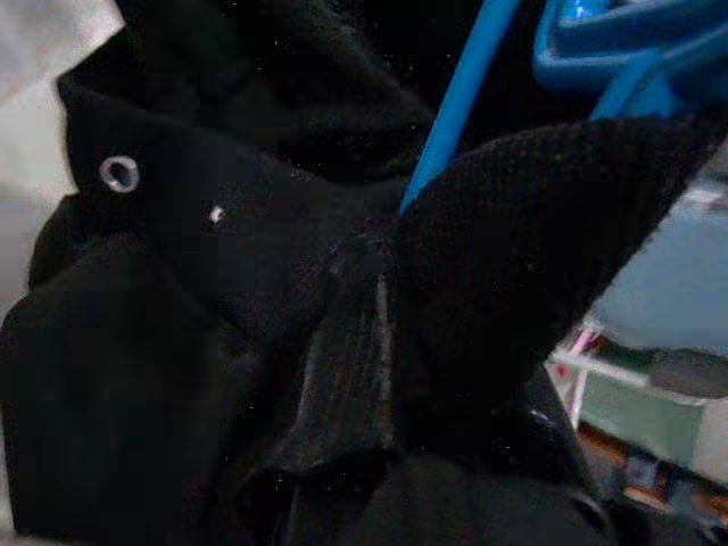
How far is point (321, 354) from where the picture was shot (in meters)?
0.057

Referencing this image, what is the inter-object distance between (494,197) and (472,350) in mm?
19

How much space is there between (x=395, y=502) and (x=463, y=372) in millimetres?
18

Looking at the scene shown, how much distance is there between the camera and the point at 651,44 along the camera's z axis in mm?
60

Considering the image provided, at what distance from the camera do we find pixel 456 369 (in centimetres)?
5.6

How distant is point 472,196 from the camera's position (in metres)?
0.055

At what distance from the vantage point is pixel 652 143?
0.178ft

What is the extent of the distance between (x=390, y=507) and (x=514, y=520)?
0.047 ft

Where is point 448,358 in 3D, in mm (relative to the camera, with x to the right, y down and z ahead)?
(11, 11, 56)

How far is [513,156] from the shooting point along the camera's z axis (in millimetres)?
53

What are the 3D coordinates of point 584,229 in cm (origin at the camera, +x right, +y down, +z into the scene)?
(2.9, -0.5, 6.0)

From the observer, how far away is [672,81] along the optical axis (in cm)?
6.0

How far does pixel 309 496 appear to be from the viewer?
5.7 cm

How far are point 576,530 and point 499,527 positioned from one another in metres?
0.010

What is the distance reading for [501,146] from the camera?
0.052 m

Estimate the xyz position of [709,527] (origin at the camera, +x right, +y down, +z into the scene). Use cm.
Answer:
(5.3, 4.0, 6.9)

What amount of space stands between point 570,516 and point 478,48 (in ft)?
0.216
